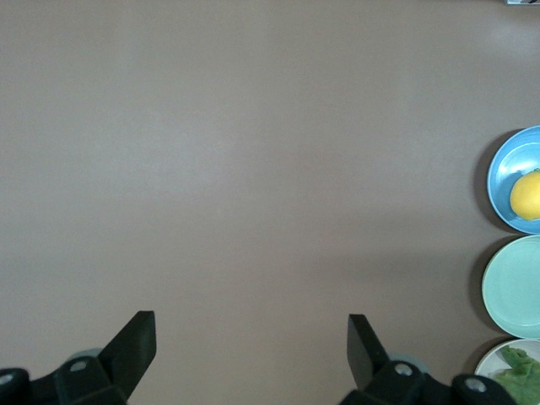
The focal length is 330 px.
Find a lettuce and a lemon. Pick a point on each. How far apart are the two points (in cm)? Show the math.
Lettuce: at (521, 369), depth: about 60.8 cm
Lemon: at (525, 195), depth: about 56.1 cm
Gap across the image: about 32.5 cm
Depth gap = 60.8 - 56.1 = 4.7 cm
Total distance = sqrt(gap across the image^2 + depth gap^2) = sqrt(32.5^2 + 4.7^2) = 32.8 cm
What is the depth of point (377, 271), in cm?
62.2
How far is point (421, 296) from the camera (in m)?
0.62
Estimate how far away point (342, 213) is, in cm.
61.6
